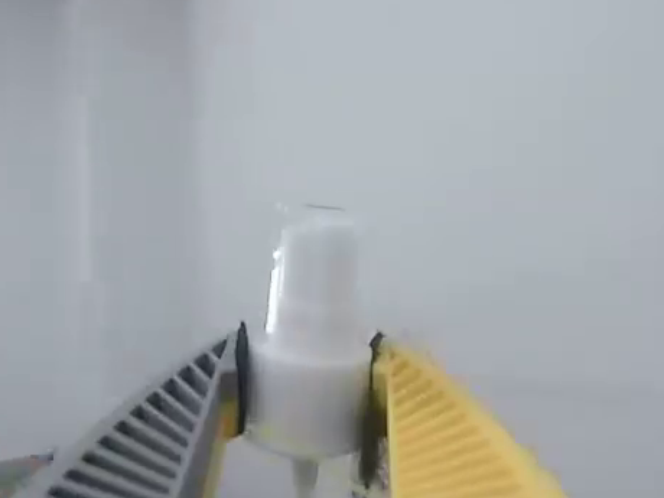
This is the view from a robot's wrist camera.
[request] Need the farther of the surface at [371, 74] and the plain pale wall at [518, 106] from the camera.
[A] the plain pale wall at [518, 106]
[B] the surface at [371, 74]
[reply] [B] the surface at [371, 74]
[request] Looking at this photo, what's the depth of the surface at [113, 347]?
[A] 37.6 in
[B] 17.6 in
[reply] [A] 37.6 in
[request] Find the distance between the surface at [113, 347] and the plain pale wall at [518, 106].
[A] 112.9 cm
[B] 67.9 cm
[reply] [B] 67.9 cm
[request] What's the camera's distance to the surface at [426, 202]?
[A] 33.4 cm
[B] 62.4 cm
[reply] [B] 62.4 cm
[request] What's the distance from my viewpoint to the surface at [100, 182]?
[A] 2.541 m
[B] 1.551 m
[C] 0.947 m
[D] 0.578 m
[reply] [C] 0.947 m
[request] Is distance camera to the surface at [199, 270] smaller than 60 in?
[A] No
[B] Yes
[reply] [B] Yes
